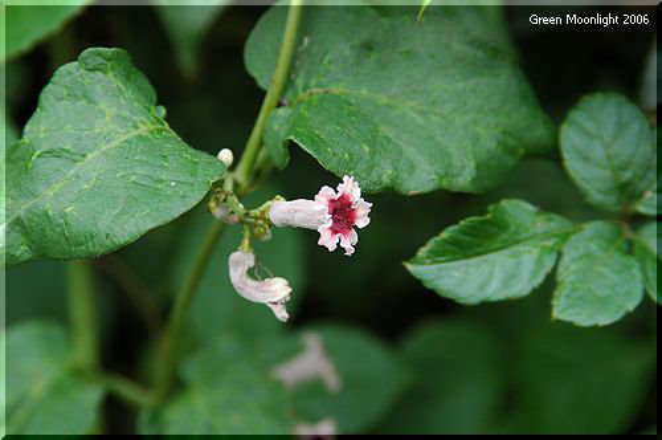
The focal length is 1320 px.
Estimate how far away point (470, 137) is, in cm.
17.7
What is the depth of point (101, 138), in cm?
16.0
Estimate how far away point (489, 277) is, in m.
0.17
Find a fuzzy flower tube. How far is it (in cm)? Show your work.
Pixel: (327, 215)
Edge pixels: (269, 215), (367, 215)
Span in pixels = 367 - 269 = 98 px
Actual span ≈ 1.2 cm
Depth = focal length * actual span / span in pixels = 1320 * 1.2 / 98 = 16.2 cm
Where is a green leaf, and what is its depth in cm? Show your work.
Pixel: (401, 97)
Edge pixels: (245, 60), (552, 131)
Span in pixels = sqrt((552 - 245)^2 + (131 - 60)^2) = 315 px
Actual span ≈ 4.3 cm
Depth = focal length * actual span / span in pixels = 1320 * 4.3 / 315 = 18.0 cm
